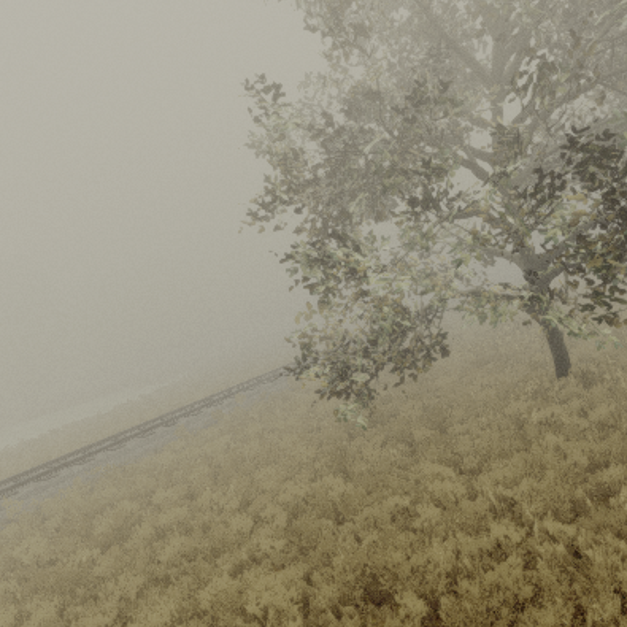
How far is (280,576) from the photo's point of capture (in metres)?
6.71

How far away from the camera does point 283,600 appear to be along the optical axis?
6.09 m

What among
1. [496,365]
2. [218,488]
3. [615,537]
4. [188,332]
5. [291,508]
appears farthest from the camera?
[188,332]

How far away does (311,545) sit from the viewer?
7849 mm

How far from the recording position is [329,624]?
594 cm

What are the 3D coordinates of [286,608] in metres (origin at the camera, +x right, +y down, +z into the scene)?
(-0.30, 3.46, 5.96)

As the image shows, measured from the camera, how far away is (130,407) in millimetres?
31985

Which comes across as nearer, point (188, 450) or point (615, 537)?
point (615, 537)

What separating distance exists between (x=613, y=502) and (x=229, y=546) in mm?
5970

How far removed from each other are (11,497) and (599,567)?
50.8 feet

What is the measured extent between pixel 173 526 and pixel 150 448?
8337 millimetres

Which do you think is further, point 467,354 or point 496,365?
point 467,354

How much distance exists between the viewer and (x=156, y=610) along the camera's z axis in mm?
6978

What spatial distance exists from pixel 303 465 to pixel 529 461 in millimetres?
5241

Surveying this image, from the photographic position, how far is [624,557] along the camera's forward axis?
5578mm

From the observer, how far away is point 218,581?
273 inches

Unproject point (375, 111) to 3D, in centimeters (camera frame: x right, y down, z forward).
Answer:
(158, -502, 1261)

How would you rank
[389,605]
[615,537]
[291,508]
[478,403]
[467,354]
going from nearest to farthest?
1. [615,537]
2. [389,605]
3. [291,508]
4. [478,403]
5. [467,354]

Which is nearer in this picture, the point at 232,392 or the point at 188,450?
the point at 188,450

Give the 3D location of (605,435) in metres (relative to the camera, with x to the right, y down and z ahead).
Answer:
(5.26, 2.20, 8.84)

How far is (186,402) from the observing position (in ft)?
91.5

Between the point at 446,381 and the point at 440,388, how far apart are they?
605mm

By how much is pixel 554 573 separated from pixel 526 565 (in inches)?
41.6
